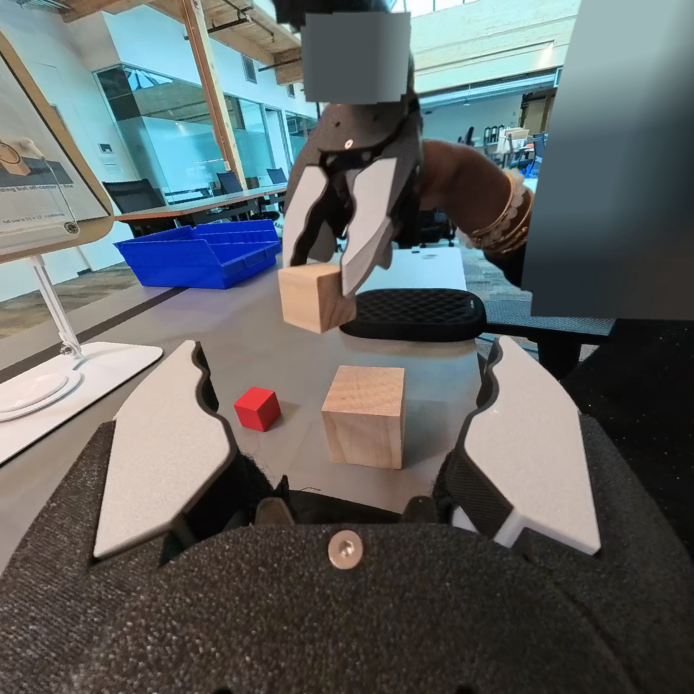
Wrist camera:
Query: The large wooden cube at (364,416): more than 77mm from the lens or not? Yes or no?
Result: Yes
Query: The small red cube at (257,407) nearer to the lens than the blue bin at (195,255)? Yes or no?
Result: Yes
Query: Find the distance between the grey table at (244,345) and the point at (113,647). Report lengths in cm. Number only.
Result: 36.0
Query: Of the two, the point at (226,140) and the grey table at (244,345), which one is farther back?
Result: point at (226,140)
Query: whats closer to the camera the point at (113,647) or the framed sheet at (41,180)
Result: point at (113,647)
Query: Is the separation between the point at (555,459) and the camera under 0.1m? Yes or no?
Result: Yes
